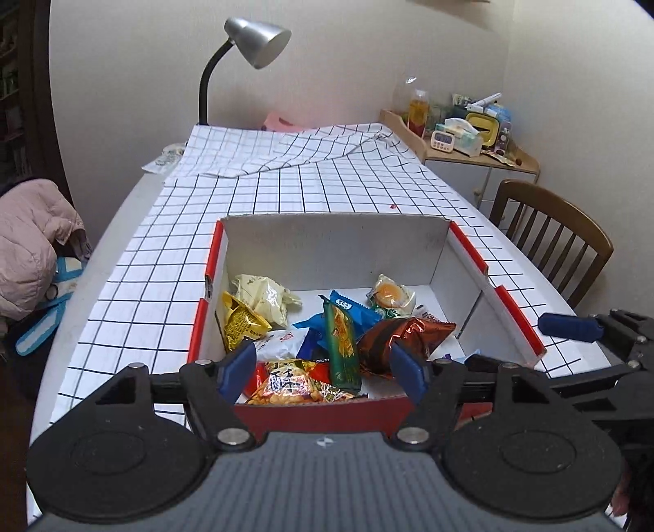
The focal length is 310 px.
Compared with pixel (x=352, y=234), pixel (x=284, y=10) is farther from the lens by 0.373 m.
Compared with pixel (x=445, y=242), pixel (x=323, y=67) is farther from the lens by 0.520 m.
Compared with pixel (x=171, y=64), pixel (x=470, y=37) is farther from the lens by 0.122 m.
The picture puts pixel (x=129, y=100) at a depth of 0.774 m.
